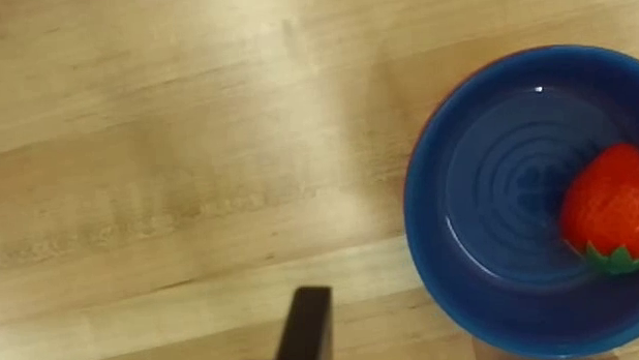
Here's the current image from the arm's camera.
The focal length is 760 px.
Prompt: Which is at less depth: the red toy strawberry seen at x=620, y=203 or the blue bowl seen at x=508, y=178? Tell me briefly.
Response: Closer: the red toy strawberry

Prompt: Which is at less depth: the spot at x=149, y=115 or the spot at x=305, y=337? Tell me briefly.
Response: Closer: the spot at x=305, y=337

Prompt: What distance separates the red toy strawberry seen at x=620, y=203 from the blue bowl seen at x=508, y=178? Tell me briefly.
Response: 0.054 metres or so.

